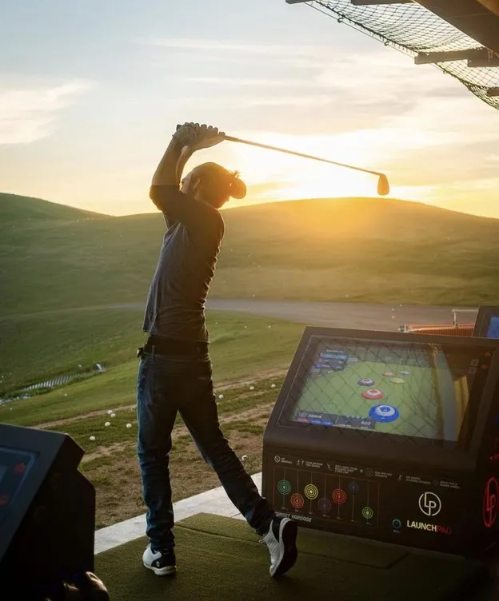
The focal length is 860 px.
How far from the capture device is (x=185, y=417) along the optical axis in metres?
3.87

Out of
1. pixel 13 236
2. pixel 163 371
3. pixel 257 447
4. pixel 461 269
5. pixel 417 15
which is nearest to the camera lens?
pixel 163 371

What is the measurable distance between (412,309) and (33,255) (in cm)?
3472

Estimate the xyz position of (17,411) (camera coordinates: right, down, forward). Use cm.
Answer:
(-412, 196, 1530)

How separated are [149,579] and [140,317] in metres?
26.8

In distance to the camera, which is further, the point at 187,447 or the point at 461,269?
the point at 461,269

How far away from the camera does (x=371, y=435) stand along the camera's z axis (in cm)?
389

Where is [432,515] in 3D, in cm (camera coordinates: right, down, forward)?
(79, 93, 373)

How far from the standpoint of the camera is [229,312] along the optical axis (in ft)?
88.2

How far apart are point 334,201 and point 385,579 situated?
65.3 metres

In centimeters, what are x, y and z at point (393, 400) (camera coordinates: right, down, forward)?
(66, 46, 397)

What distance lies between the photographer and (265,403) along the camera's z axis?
9758mm

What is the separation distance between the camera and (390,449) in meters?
3.81

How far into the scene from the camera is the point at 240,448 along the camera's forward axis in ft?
24.5

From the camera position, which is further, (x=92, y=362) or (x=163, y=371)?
(x=92, y=362)

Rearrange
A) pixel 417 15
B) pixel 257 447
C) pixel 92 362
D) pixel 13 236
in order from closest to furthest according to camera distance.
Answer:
pixel 417 15 < pixel 257 447 < pixel 92 362 < pixel 13 236

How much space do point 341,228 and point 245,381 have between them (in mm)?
49552

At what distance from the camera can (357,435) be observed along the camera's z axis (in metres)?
3.92

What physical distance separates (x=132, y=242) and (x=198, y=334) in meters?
57.6

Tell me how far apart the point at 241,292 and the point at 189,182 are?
3600 cm

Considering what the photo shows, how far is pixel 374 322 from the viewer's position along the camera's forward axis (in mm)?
23422

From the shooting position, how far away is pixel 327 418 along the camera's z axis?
4.05 m

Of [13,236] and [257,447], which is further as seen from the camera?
[13,236]
